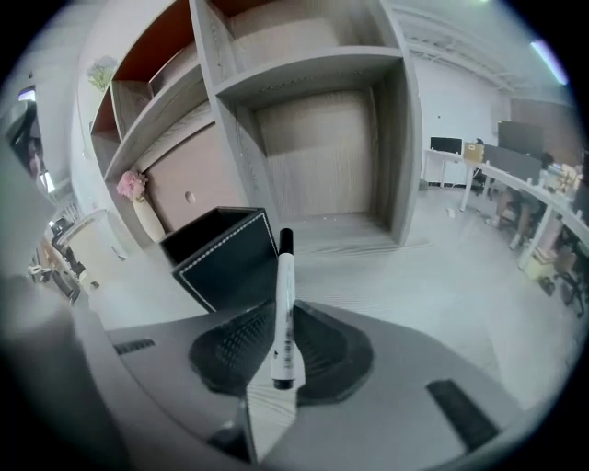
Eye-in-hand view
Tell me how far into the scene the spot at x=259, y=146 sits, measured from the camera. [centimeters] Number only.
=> 26.3
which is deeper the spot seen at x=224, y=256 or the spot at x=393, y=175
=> spot at x=393, y=175
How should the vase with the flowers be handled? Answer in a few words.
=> Gently, keeping it upright.
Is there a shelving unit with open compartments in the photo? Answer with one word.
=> Yes
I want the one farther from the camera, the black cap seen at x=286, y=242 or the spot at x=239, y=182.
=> spot at x=239, y=182
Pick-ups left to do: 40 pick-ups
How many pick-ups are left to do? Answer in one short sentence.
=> There are 40 pick-ups left to do.
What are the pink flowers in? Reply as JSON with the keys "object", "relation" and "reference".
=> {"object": "pink flowers", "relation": "in", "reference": "pale vase"}
